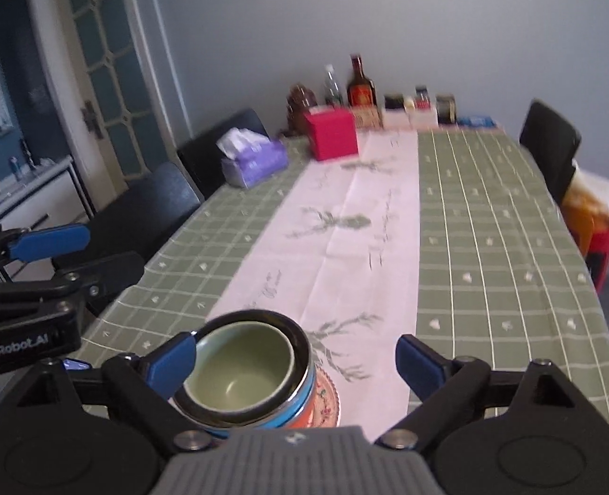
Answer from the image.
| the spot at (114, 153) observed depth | 1863 millimetres. |
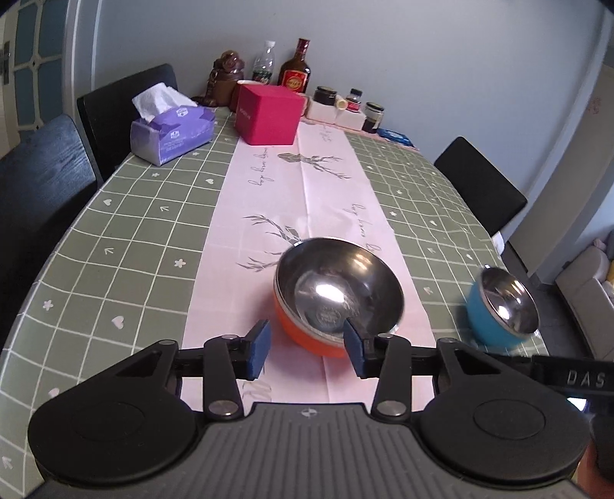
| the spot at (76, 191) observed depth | 338 millimetres. |
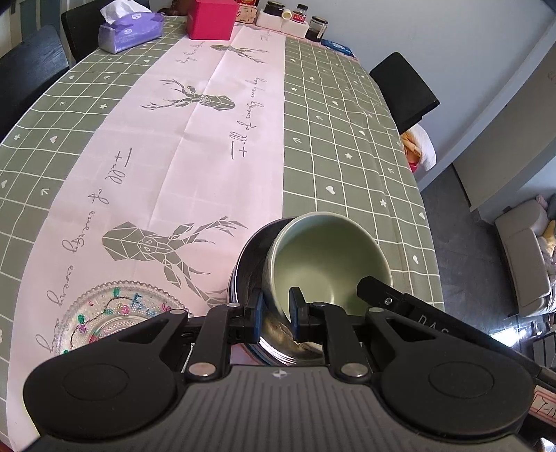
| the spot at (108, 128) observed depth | 307 millimetres. |
